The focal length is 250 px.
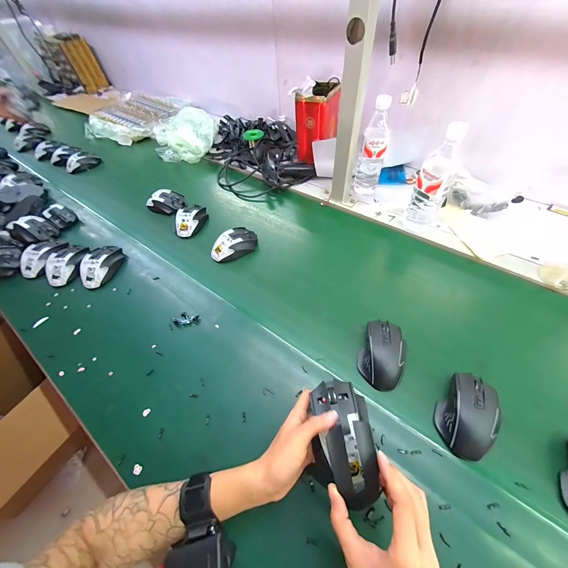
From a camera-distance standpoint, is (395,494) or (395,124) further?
(395,124)

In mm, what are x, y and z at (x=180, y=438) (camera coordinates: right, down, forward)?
(-158, 235, 383)

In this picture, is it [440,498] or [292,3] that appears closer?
[440,498]

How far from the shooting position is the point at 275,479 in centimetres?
27.2

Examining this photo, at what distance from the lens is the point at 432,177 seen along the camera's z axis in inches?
19.88

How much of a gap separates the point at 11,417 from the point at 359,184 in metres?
1.229

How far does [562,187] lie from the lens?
0.610 m

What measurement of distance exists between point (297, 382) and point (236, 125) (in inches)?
38.79

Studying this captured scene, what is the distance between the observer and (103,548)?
275 millimetres

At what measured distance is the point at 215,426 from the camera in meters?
0.390

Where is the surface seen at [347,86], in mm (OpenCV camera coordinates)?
(124, -385, 492)

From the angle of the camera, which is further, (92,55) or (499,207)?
(92,55)

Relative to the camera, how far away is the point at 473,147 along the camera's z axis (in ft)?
2.225

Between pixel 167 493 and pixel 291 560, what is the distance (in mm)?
171

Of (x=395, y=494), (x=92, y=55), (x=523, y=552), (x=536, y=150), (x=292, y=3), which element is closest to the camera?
(x=395, y=494)

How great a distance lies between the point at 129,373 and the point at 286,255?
0.418m

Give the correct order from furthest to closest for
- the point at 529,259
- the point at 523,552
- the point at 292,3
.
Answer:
1. the point at 292,3
2. the point at 529,259
3. the point at 523,552

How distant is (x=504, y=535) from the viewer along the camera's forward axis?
0.985ft

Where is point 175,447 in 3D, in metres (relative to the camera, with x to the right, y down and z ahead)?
(-0.162, 0.244, 0.377)

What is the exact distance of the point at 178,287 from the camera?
21.34 inches

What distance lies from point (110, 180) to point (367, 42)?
90.5 cm

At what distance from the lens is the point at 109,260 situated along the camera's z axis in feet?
1.909

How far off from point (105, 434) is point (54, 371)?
172 mm
